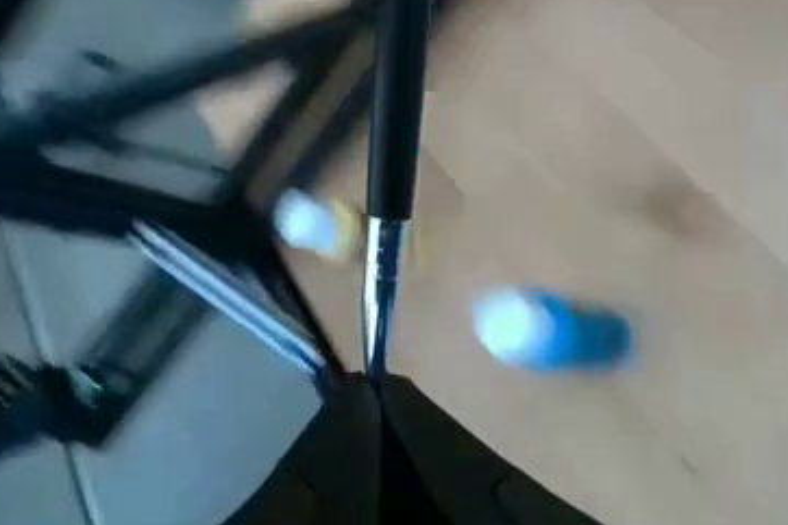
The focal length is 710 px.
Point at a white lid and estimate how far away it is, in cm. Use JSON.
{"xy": [512, 314], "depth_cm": 29.7}
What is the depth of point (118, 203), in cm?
46.8
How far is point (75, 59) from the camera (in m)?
2.650
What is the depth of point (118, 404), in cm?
65.7
